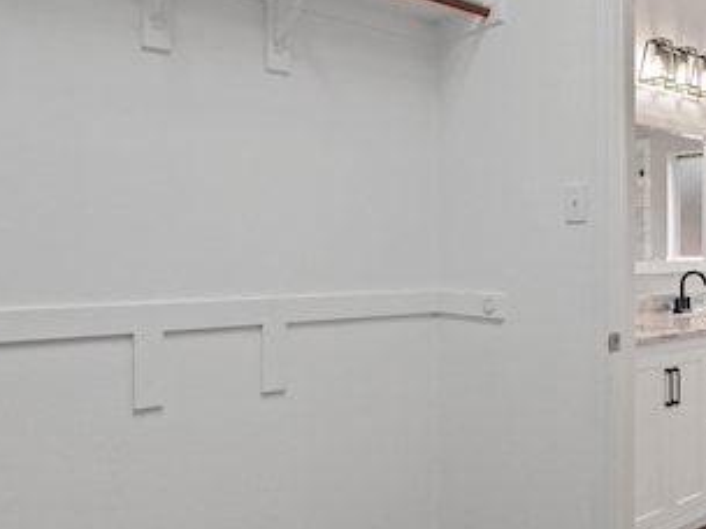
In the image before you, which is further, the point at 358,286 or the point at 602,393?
the point at 358,286

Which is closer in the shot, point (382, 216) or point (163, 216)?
point (163, 216)

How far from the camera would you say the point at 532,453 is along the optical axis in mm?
2302

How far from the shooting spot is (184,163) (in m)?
2.14

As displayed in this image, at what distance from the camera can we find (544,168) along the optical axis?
7.39 ft

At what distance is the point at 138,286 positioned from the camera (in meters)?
2.06

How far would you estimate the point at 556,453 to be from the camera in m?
2.22

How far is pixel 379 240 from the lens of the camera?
2.55 metres

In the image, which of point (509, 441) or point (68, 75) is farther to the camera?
point (509, 441)

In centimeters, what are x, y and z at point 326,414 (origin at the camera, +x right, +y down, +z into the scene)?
(-8, 51, 242)

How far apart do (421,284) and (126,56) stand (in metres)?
1.27

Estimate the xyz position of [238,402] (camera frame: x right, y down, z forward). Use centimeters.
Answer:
(-35, 43, 223)

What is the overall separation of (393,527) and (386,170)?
51.7 inches

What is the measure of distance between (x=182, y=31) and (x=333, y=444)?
55.6 inches

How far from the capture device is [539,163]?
7.44 ft

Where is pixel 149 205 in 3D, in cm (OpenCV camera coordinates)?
(-58, -17, 208)

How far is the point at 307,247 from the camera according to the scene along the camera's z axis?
2383 mm

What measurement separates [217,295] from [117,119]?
1.91 ft

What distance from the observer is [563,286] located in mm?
2191

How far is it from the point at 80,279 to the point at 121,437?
46 centimetres

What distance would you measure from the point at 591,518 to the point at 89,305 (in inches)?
62.8
